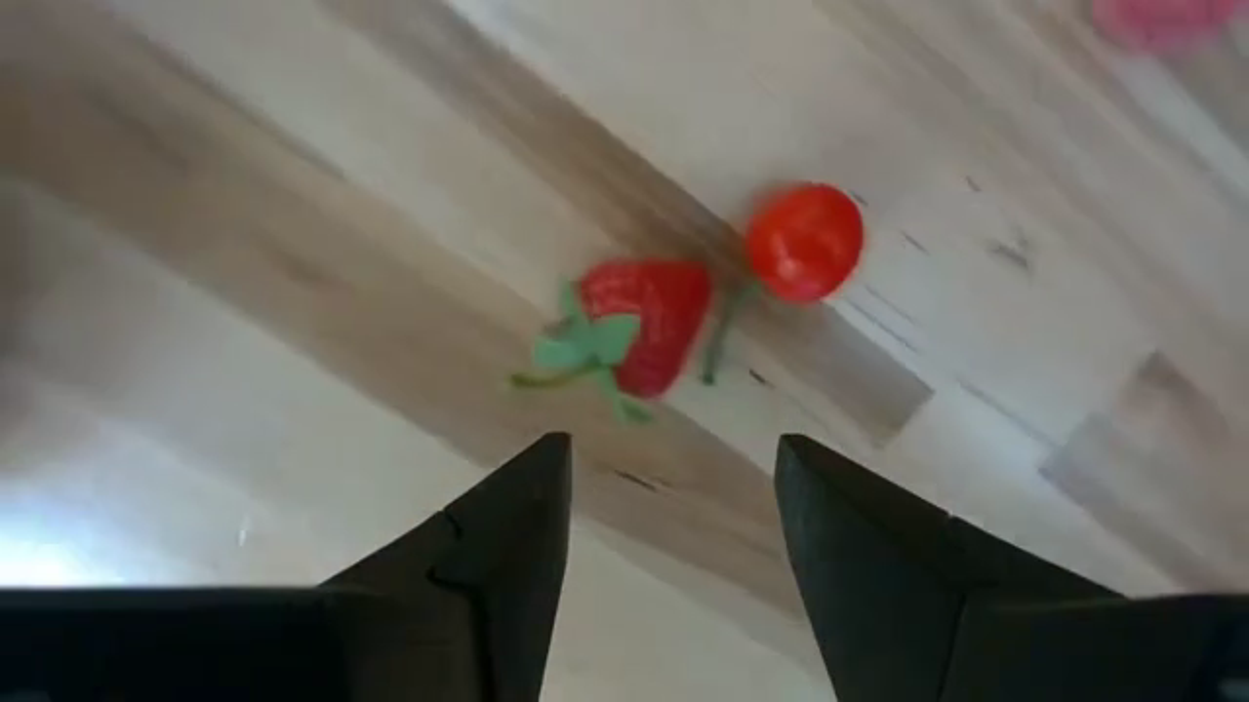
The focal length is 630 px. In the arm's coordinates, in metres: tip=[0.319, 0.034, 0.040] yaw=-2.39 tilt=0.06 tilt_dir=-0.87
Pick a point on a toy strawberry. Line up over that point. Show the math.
Toy strawberry: pixel (644, 334)
Where the gripper would land: (670, 377)
Error right in the image ≈ -0.006 m
Error up in the image ≈ 0.011 m
Image right, in the arm's axes = (cos(yaw), sin(yaw)) = (cos(-2.39), sin(-2.39)) = (-0.731, -0.683)
Image up, in the arm's axes = (-sin(yaw), cos(yaw)) = (0.683, -0.731)
Move = error right × image right + error up × image up = -0.006 × (-0.731, -0.683) + 0.011 × (0.683, -0.731) = (0.012, -0.004) m
New position = tip + move = (0.319, 0.034) + (0.012, -0.004) = (0.331, 0.030) m
Distance to move = √(0.012² + (-0.004)²) = 0.013 m
Lined up before moving (within 0.02 m)? 0.013 < 0.02, so yes
